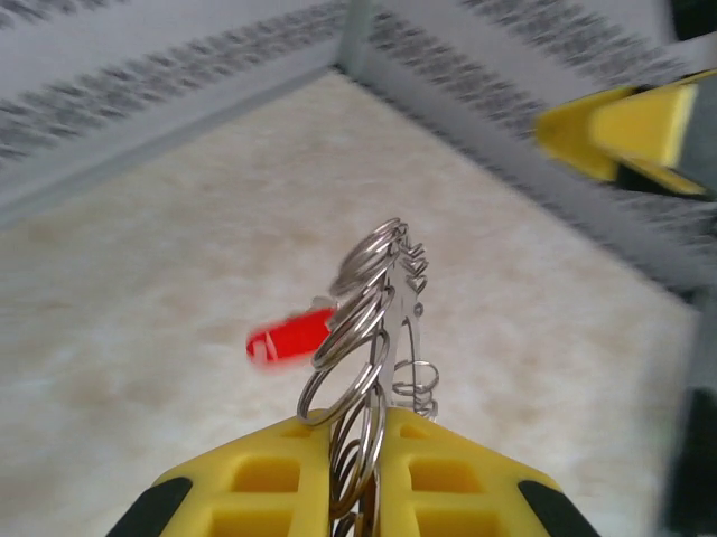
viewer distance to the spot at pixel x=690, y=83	7 inches
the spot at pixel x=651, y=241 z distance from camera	27 inches
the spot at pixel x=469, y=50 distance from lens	28 inches
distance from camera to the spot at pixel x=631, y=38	23 inches
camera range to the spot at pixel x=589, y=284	25 inches
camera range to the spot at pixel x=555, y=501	2 inches
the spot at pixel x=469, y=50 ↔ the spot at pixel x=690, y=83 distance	23 inches
